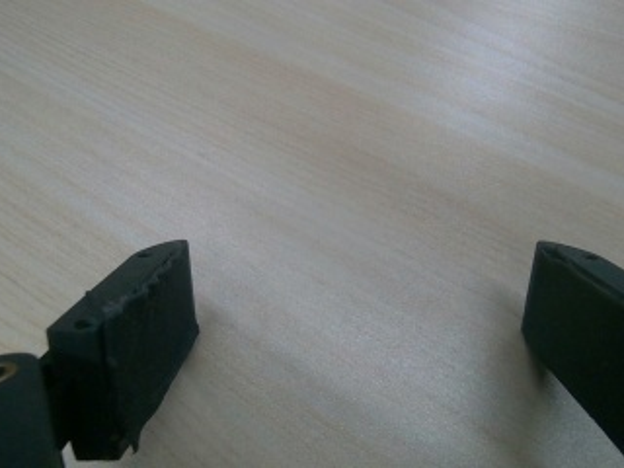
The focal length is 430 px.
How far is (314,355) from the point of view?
10.8 cm

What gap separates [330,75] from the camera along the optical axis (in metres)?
0.153

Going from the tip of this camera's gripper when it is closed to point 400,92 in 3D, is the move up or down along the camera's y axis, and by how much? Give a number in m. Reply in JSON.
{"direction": "up", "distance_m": 0.056}

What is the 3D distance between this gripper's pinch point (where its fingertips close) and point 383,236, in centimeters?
1.5

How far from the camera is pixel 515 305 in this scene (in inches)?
4.42

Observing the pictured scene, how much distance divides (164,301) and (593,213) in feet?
0.400

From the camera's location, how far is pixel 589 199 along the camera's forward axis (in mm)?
127

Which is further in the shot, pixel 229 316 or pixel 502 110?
pixel 502 110

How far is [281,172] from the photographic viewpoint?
0.134 m

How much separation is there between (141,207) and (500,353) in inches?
4.29

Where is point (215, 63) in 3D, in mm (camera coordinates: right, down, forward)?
(-36, -63, 157)

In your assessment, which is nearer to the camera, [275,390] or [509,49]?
[275,390]

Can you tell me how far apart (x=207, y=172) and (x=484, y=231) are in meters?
0.086

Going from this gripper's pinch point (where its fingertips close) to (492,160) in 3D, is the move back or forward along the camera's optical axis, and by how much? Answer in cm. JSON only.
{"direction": "forward", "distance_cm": 2.2}

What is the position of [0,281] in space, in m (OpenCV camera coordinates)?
(-0.087, 0.013, 0.119)

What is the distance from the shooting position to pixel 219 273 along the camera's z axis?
0.118 meters

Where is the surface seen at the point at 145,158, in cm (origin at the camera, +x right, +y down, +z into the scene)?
(-5.4, -2.4, 13.8)

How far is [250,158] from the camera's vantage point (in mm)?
137

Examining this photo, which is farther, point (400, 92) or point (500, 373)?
point (400, 92)

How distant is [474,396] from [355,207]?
0.197 feet

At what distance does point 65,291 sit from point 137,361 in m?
0.062

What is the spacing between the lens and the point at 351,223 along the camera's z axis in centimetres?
12.5

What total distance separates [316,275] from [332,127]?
5.3 cm

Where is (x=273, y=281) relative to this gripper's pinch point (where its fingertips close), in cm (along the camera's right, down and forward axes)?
(-2.1, 0.7, 0.5)

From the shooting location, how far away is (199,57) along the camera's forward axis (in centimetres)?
15.9

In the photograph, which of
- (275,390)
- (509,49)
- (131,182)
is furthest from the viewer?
(509,49)

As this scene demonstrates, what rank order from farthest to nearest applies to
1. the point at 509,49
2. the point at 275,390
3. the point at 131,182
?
the point at 509,49
the point at 131,182
the point at 275,390
